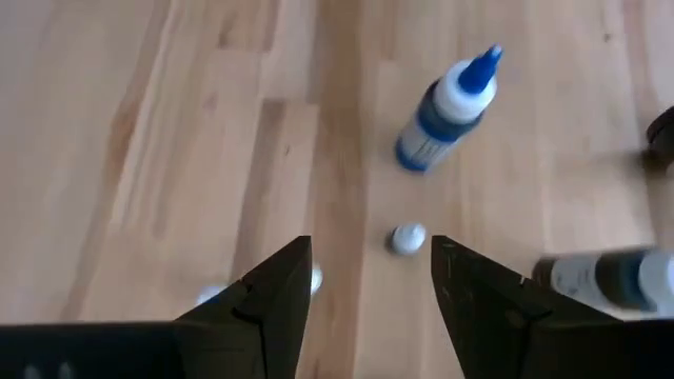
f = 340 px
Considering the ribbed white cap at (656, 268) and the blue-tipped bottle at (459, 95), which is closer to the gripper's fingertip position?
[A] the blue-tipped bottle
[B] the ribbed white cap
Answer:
A
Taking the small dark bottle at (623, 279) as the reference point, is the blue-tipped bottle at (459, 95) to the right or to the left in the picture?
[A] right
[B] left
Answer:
B
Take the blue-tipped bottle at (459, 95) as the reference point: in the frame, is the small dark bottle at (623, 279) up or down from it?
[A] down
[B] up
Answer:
A
